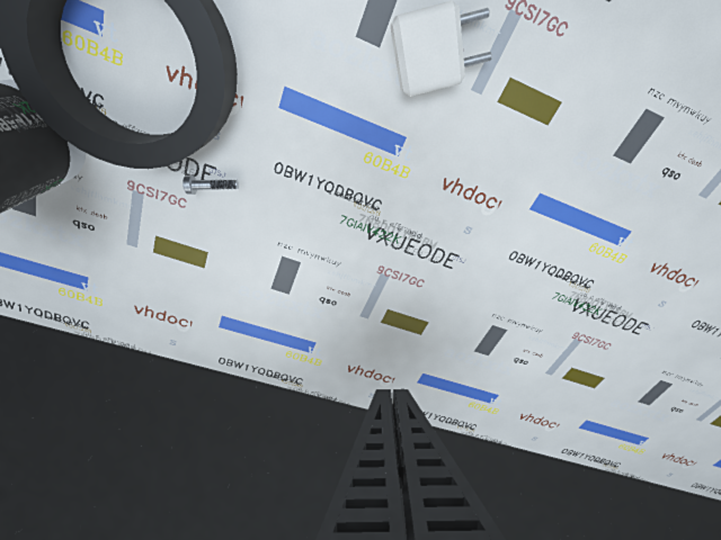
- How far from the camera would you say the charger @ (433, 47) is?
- approx. 7.4in
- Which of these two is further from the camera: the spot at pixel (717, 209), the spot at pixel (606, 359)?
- the spot at pixel (606, 359)
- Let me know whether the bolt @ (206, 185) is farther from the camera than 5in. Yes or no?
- yes
